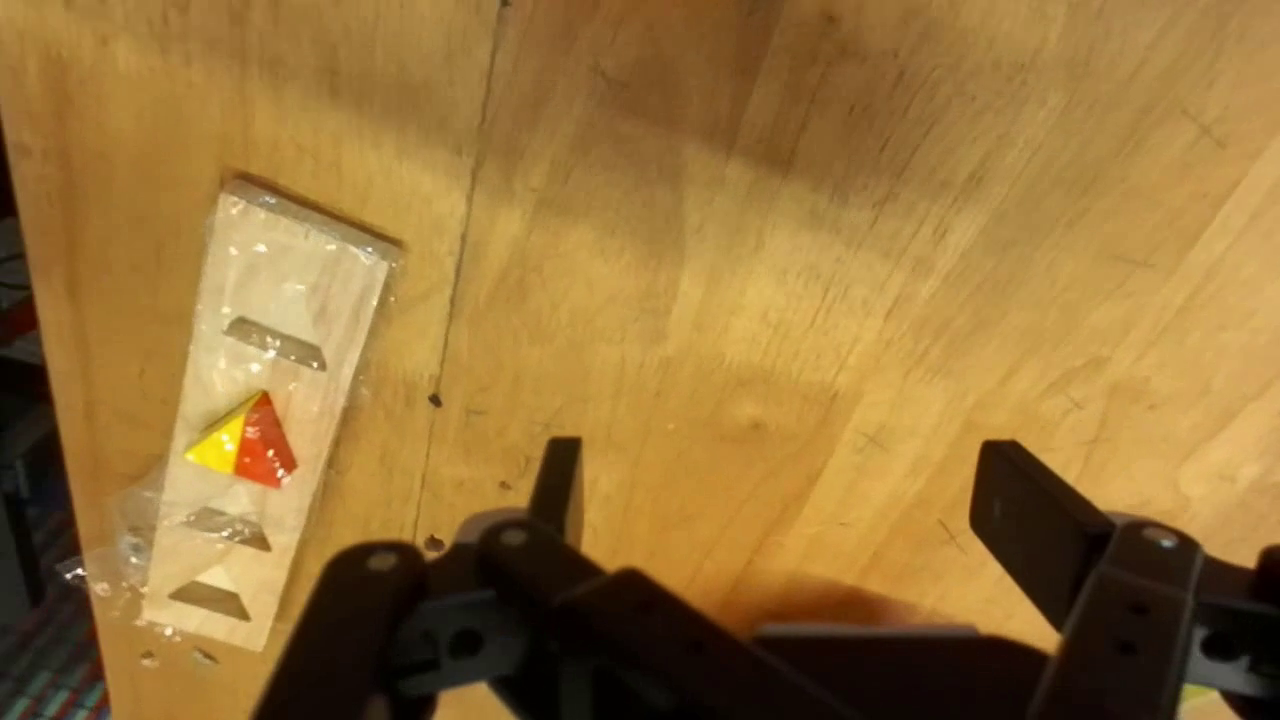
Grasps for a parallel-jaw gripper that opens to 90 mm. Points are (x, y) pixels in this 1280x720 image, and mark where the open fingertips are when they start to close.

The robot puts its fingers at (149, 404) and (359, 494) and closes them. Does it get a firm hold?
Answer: Yes

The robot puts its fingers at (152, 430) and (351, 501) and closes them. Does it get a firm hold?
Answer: Yes

